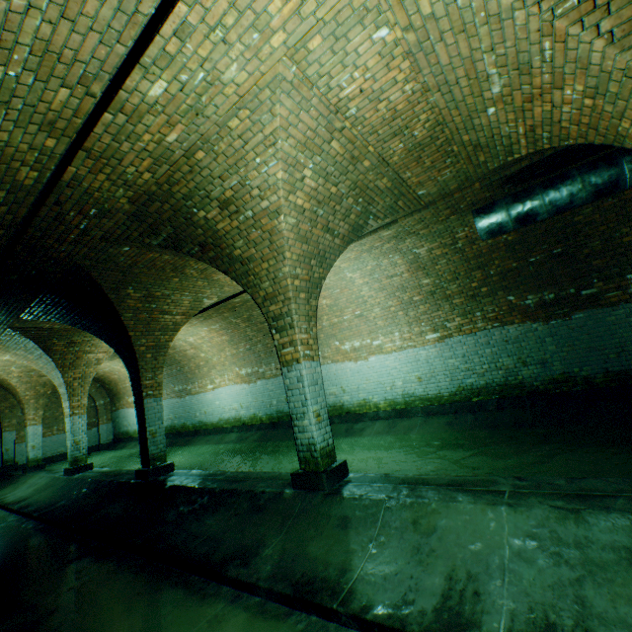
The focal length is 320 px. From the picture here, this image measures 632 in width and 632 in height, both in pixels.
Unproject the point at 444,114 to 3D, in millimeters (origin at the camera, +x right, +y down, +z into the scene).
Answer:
(1573, -2465, 3857)

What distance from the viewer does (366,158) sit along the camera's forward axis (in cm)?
438

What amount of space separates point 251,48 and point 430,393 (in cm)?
820

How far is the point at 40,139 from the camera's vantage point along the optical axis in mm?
3098

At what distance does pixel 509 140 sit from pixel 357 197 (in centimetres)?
214

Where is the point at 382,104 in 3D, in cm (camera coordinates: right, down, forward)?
(75, -238, 355)

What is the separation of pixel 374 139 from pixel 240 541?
216 inches

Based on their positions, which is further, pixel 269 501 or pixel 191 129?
pixel 269 501

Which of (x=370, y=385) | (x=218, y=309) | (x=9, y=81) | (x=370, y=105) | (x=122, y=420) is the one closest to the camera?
(x=9, y=81)

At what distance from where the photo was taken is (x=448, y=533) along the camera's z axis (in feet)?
10.1

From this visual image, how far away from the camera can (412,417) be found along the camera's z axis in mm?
8633

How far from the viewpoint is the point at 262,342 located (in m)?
12.0

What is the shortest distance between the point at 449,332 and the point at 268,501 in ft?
19.8

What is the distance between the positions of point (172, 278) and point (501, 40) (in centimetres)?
678

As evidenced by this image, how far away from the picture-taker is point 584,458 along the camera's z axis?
4977 millimetres

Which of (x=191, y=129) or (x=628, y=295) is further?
(x=628, y=295)

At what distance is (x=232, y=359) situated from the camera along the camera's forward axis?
13.1 metres

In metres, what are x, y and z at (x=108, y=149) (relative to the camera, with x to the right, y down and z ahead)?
(-2.17, -1.74, 3.30)

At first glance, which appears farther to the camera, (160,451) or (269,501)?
(160,451)

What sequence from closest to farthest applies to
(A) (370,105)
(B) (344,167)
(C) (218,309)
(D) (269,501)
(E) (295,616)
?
1. (E) (295,616)
2. (A) (370,105)
3. (B) (344,167)
4. (D) (269,501)
5. (C) (218,309)

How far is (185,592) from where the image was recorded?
11.5ft

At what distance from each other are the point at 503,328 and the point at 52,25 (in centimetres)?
864

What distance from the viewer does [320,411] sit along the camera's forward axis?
4883 millimetres
